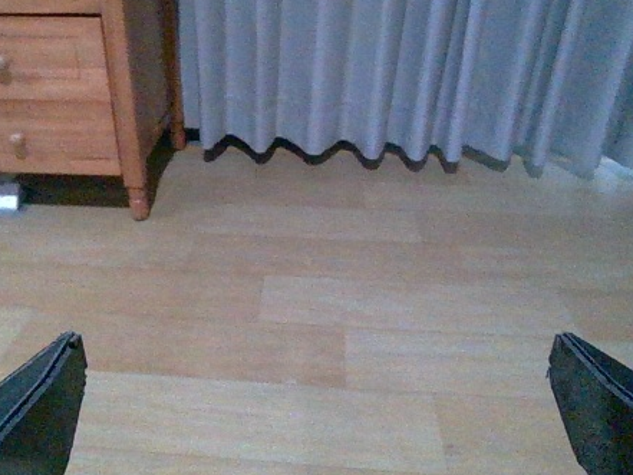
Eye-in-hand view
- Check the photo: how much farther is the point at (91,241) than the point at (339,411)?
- 31.8 cm
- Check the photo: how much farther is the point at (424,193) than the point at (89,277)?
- 31.5 cm
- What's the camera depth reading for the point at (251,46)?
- 119.6 cm
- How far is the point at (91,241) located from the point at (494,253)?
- 79.0 cm
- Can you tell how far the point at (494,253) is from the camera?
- 113.1 cm
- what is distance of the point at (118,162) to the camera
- 102.6 cm
